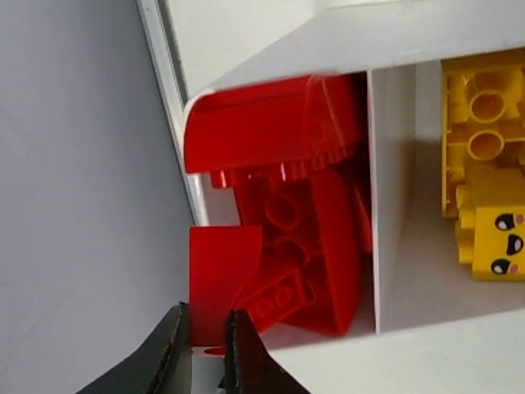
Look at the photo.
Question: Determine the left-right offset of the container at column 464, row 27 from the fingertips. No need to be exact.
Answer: right: 77 mm

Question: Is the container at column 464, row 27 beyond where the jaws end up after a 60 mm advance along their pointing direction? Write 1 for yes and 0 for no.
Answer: 1

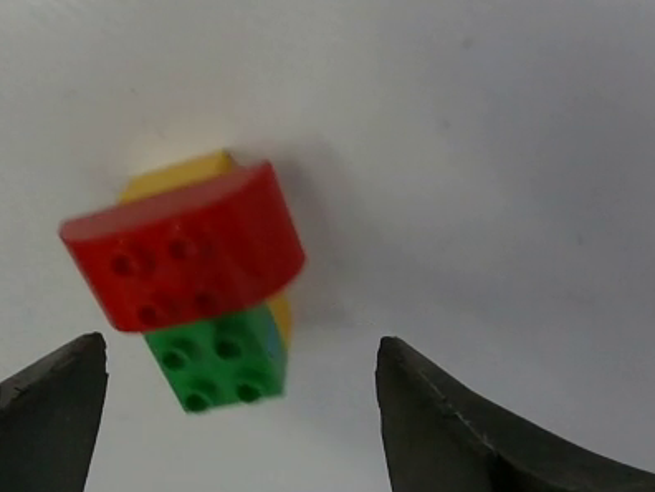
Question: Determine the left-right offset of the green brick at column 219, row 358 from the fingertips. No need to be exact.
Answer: left: 6 mm

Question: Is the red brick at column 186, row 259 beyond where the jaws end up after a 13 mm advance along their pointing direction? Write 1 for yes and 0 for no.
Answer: 1

